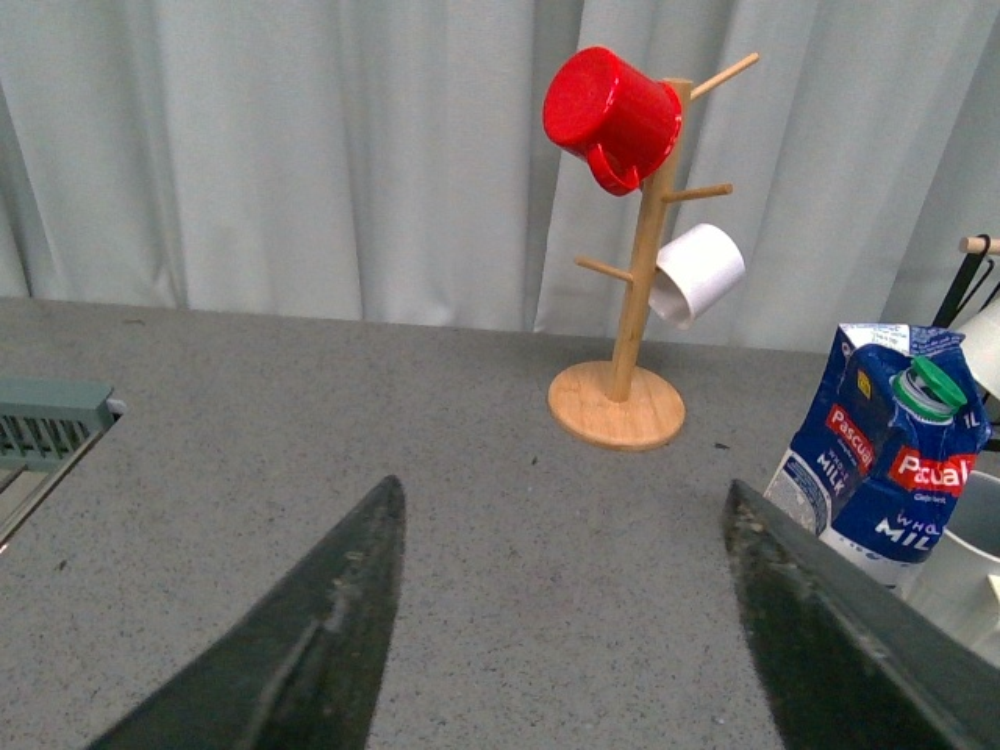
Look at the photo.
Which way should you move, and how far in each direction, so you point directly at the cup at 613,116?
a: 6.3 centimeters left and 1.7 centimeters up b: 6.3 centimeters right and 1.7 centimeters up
b
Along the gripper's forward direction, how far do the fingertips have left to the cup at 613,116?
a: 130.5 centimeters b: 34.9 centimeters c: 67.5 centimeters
b
